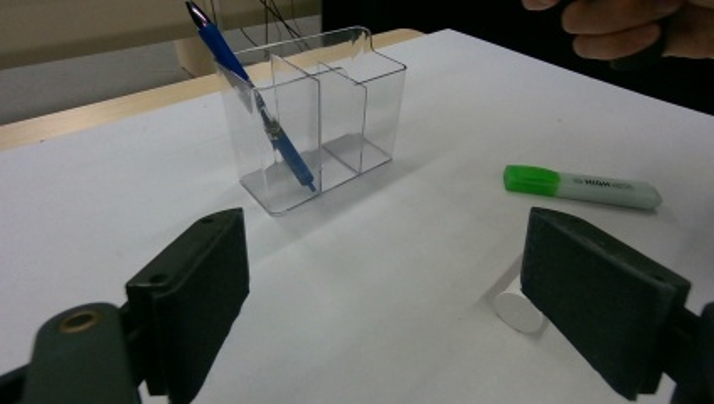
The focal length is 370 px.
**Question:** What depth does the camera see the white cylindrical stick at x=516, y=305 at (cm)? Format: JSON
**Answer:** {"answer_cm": 20.4}

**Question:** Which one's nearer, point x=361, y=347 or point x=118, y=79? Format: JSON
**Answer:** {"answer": "point x=361, y=347"}

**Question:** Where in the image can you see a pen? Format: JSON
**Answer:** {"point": [292, 159]}

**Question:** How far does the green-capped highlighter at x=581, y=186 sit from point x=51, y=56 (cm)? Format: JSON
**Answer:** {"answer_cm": 164.8}

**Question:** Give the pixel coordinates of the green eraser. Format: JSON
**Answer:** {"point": null}

